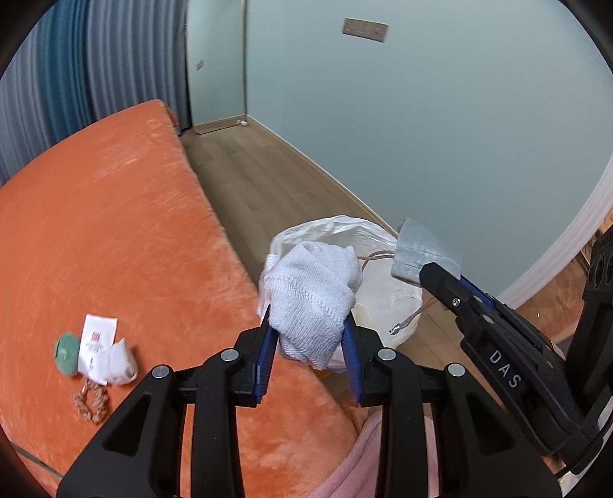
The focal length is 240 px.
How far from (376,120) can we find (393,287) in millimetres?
821

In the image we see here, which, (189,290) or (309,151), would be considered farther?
(309,151)

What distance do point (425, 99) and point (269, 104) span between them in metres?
1.208

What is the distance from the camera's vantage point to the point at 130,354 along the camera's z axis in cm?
23.2

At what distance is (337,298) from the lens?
3.83 inches

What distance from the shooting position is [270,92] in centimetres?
143.1

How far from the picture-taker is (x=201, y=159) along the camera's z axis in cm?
141.9

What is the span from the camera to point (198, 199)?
482 mm

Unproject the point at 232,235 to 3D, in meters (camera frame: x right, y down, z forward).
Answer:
(-0.344, -0.064, 1.047)

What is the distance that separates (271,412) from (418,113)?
1.007 m

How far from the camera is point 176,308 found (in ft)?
1.014

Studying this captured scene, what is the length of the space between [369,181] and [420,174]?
301mm

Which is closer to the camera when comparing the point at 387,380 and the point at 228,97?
the point at 387,380

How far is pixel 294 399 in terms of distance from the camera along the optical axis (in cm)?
25.8

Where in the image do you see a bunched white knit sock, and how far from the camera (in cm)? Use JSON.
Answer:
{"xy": [312, 293], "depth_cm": 9.6}

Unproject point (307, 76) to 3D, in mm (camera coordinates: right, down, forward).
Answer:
(1, -990, 1092)

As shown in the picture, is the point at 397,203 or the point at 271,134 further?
the point at 271,134

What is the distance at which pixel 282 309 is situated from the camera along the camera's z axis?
0.093 meters
